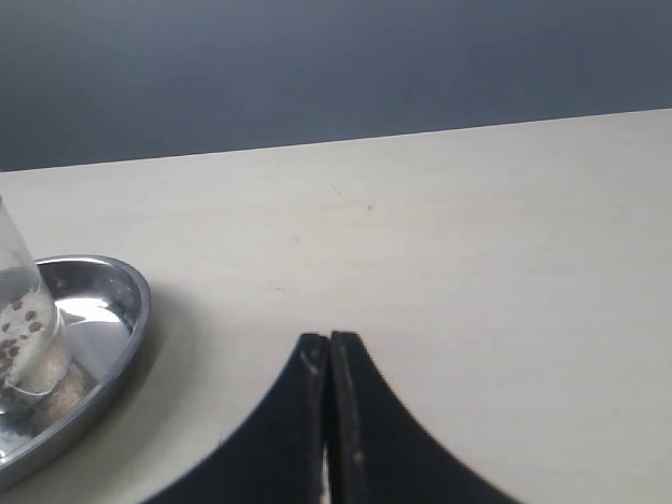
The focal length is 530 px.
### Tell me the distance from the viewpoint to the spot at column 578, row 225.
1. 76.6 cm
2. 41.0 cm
2.

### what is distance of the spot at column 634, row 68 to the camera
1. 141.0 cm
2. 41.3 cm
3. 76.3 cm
3.

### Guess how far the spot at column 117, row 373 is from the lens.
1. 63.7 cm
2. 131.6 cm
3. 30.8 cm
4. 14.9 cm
3.

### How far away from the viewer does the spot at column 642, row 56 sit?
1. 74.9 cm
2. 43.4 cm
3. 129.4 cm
1.

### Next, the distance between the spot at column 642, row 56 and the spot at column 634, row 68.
1.9 cm

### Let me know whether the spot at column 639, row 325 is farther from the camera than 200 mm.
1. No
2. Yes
2.

